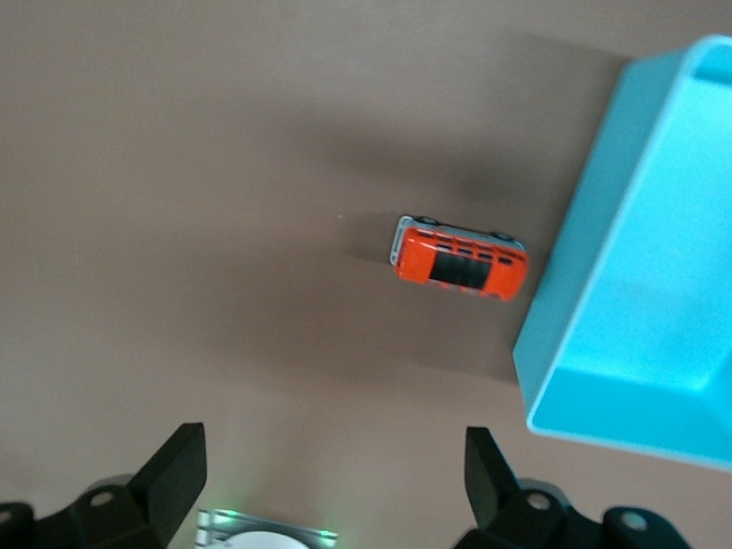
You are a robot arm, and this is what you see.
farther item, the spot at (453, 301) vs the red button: not in view
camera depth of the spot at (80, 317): 486 millimeters
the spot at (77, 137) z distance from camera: 403 millimeters
